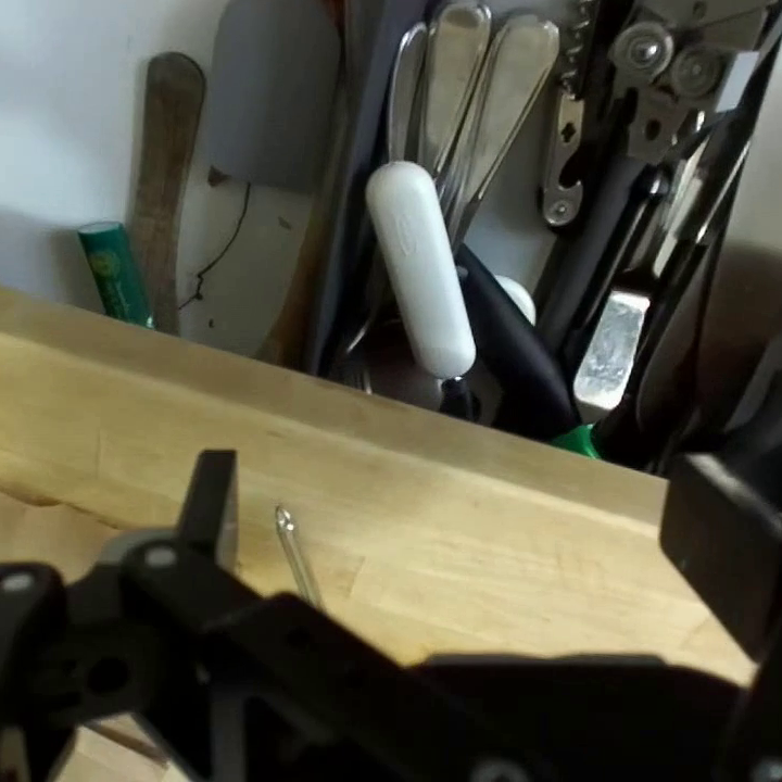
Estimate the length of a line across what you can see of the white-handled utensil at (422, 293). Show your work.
True span: about 2.9 cm
Edge pixels: (396, 301), (459, 284)
Span in pixels = sqrt((459 - 396)^2 + (301 - 284)^2) = 65 px
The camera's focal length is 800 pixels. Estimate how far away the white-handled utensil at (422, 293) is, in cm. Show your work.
Depth = focal length * true span / span in pixels = 800 * 2.9 / 65 = 35.7 cm
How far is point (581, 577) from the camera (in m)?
0.245
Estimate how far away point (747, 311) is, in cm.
35.0
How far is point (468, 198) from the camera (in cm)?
35.2
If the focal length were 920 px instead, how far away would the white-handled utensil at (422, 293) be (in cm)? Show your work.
Depth = focal length * true span / span in pixels = 920 * 2.9 / 65 = 41.0 cm
